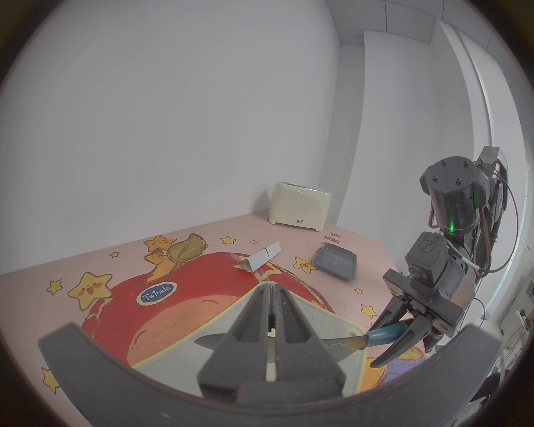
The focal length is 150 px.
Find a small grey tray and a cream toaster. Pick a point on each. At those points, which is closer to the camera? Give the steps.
Small grey tray: pixel (334, 260), depth ≈ 36.0 cm
Cream toaster: pixel (295, 205), depth ≈ 53.5 cm
Depths: 36.0 < 53.5
Closer: small grey tray
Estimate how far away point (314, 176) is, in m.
1.281
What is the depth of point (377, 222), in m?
1.133
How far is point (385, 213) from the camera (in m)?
1.087
